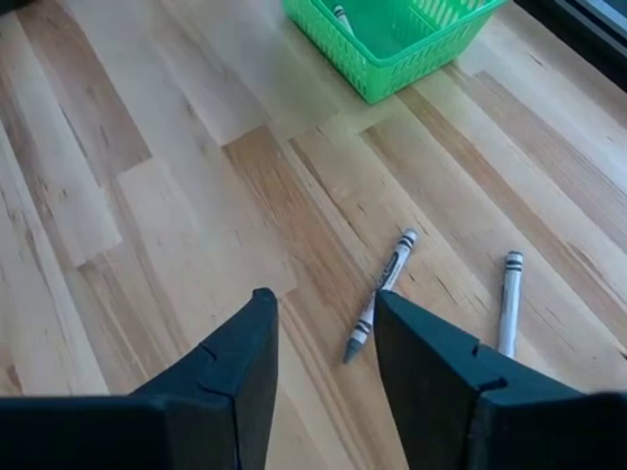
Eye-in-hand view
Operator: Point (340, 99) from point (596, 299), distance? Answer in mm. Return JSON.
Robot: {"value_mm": 213}
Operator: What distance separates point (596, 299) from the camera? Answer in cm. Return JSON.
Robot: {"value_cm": 26.2}
